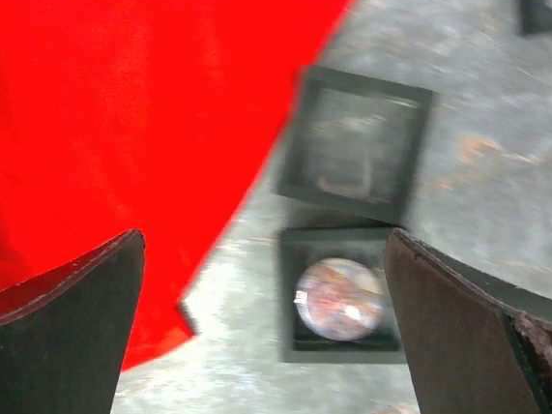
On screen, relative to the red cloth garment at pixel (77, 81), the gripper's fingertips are lower.
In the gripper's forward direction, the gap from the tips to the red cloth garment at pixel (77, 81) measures 125 mm.
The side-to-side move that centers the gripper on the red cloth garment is 112 mm to the left.
